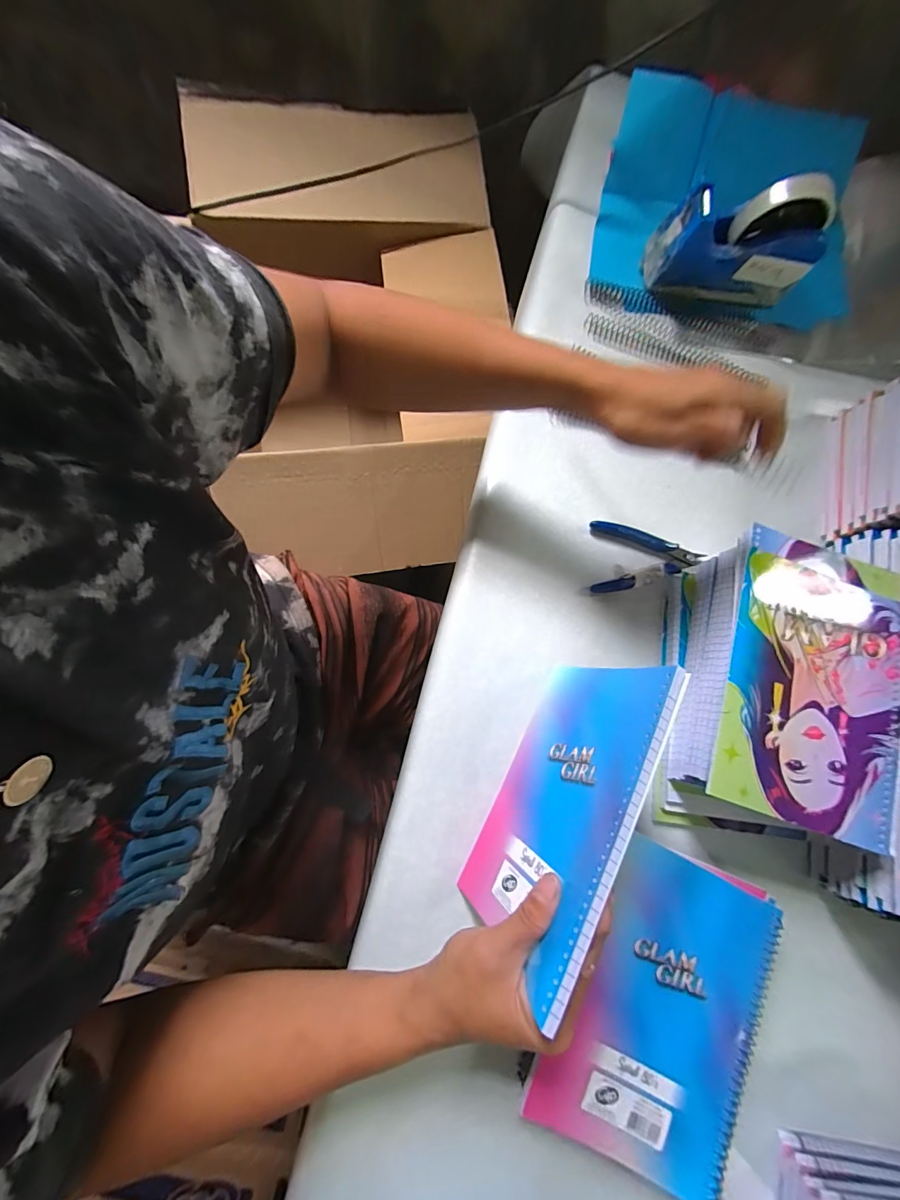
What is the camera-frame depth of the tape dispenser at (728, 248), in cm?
44.5
